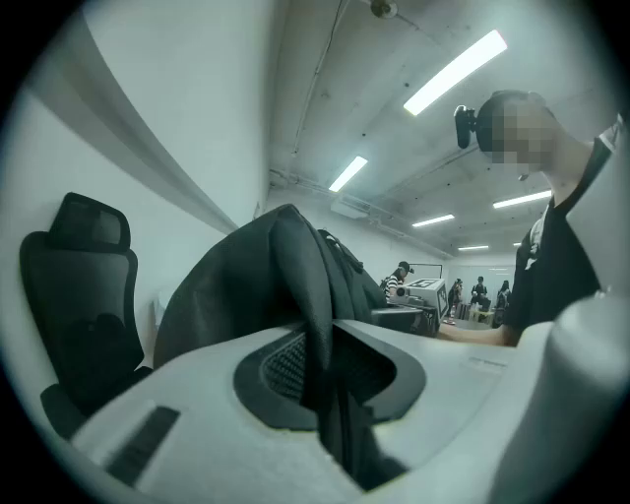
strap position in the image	[317, 326]
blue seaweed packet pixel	Not found
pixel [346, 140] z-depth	8 feet
